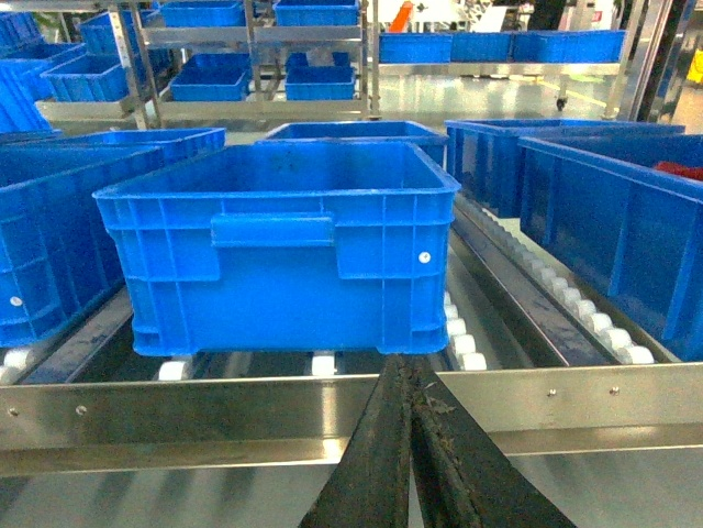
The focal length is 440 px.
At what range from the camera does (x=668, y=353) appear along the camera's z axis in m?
0.46

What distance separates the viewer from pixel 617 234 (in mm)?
519

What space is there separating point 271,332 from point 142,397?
0.12m

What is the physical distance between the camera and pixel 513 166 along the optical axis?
2.695ft

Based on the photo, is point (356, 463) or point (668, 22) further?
point (668, 22)

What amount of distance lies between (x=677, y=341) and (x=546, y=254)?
372mm

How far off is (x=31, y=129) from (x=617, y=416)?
1.35 meters

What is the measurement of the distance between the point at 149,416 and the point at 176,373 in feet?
0.16

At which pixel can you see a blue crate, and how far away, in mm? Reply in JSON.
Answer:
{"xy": [280, 242], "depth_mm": 369}

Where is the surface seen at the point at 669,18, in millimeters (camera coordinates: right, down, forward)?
(666, -548, 942)

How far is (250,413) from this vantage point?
385mm

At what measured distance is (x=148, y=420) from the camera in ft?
1.26

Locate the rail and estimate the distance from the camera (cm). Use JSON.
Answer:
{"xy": [166, 424], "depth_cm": 38.7}

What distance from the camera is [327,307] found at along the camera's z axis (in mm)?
412

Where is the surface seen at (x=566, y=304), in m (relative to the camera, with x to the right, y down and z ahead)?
(0.274, 0.041, 0.582)

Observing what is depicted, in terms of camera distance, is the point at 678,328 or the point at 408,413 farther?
the point at 678,328

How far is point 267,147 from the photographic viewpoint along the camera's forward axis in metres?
0.76

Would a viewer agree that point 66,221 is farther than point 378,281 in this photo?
Yes

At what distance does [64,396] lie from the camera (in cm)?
37.3
